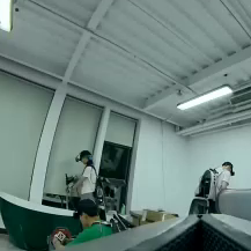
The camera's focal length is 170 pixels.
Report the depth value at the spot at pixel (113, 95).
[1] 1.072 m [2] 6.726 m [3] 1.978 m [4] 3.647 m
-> [4]
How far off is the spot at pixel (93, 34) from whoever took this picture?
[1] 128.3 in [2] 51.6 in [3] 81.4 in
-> [3]
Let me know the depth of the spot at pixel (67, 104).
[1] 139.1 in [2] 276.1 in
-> [1]
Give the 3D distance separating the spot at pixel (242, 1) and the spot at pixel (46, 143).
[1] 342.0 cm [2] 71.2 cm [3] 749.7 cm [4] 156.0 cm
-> [1]
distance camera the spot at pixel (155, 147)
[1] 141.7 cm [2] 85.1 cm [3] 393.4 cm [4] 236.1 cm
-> [3]
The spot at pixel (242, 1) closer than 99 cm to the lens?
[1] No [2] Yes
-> [1]
